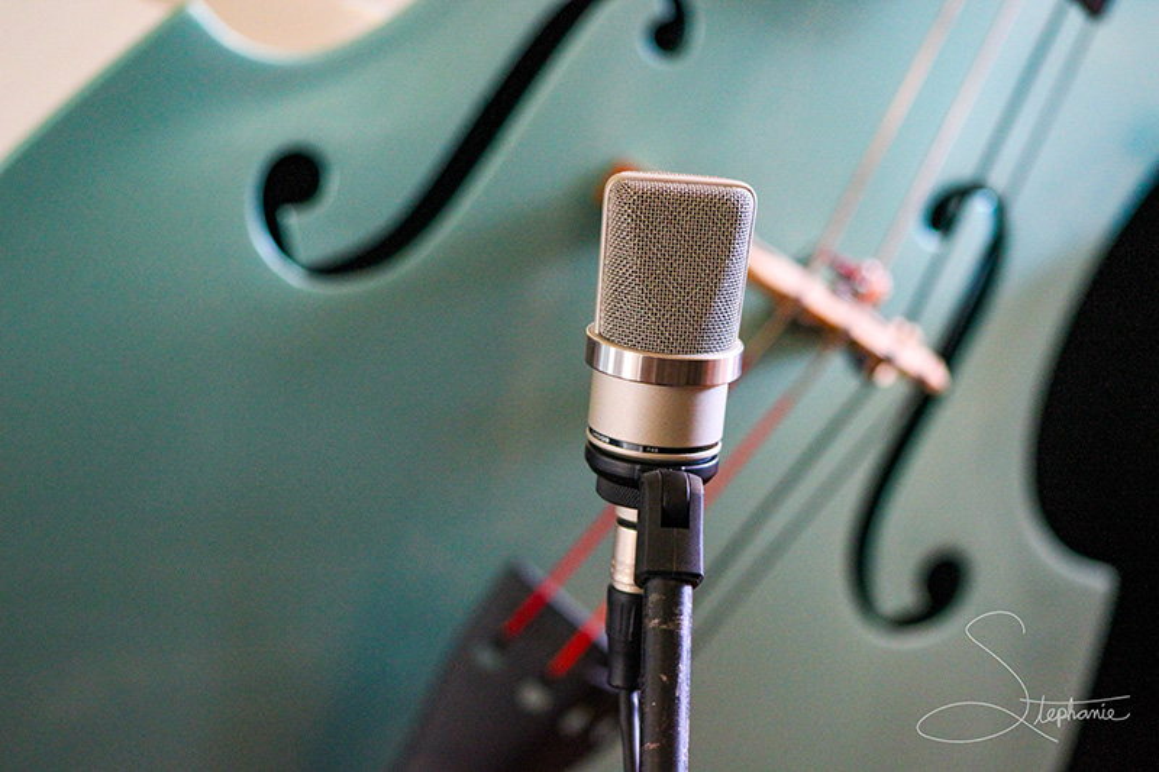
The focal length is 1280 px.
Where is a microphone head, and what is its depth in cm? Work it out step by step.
Pixel: (674, 262)
Endpoints: (661, 354), (685, 175)
Span in the image = sqrt((685 - 661)^2 + (354 - 175)^2) = 181 px
Real span ≈ 6.4 cm
Distance from the camera = focal length * real span / span in the image = 1280 * 6.4 / 181 = 45.3 cm
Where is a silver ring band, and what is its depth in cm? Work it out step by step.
Pixel: (662, 364)
Endpoints: (586, 357), (739, 371)
Span in the image = sqrt((739 - 586)^2 + (371 - 357)^2) = 154 px
Real span ≈ 5.5 cm
Distance from the camera = focal length * real span / span in the image = 1280 * 5.5 / 154 = 45.7 cm
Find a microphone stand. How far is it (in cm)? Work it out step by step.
Pixel: (657, 617)
Endpoints: (648, 771), (665, 470)
Span in the image = sqrt((665 - 648)^2 + (771 - 470)^2) = 301 px
Real span ≈ 10.1 cm
Distance from the camera = focal length * real span / span in the image = 1280 * 10.1 / 301 = 43.0 cm
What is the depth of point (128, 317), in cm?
67.4
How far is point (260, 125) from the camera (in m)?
0.68
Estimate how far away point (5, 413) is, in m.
0.66
